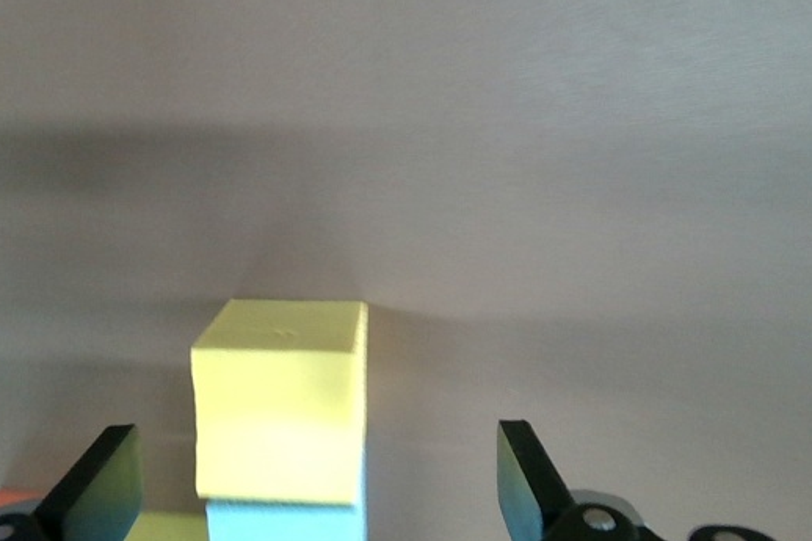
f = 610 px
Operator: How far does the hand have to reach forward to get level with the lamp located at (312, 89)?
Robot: Not visible
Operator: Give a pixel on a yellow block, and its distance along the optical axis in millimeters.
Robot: (279, 403), 222 millimeters
